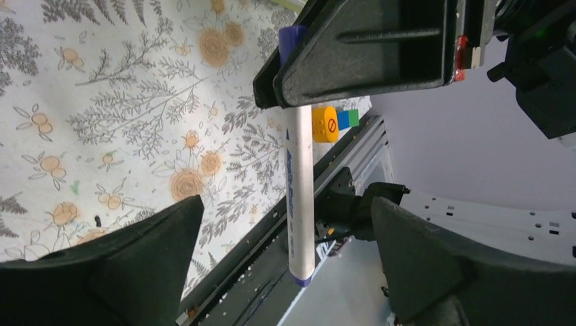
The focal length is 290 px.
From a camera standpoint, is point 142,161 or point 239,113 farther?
point 239,113

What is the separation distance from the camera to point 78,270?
0.06 metres

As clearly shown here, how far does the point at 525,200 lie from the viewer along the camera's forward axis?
2.113ft

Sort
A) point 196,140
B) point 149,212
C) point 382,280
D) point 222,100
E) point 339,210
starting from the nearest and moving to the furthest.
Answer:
point 149,212 < point 196,140 < point 222,100 < point 339,210 < point 382,280

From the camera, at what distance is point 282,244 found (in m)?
0.46

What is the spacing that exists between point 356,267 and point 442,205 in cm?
30.7

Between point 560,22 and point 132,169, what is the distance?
0.35 m

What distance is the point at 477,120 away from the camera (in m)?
0.62

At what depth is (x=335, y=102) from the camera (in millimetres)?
565

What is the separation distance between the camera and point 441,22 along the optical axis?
12.4 centimetres

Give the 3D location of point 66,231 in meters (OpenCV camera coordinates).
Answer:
(-0.193, 0.057, 0.251)

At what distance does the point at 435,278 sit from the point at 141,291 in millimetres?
88

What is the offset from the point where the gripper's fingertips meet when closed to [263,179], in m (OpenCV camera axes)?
(-0.035, 0.001, 0.280)

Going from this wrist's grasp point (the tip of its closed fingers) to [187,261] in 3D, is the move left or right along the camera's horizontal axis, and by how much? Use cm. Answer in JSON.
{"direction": "left", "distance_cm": 4.3}

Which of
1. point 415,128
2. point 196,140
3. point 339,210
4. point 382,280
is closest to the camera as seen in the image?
point 196,140

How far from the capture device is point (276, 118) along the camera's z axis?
44.6cm

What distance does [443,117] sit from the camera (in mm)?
654

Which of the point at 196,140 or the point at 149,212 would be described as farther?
the point at 196,140

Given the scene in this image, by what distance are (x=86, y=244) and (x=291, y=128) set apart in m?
0.08

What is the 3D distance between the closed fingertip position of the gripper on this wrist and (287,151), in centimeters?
3.4

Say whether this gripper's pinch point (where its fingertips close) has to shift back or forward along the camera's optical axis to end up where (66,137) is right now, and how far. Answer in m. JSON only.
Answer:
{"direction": "forward", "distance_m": 0.100}

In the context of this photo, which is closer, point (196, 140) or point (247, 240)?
point (196, 140)

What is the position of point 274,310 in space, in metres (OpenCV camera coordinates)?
(-0.024, 0.222, 0.448)

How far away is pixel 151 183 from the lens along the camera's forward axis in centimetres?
30.6

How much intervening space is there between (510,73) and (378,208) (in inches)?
5.68

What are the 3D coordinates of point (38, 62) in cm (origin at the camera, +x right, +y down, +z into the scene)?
(-20.3, -8.4, 23.4)

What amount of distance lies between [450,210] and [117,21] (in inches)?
17.46
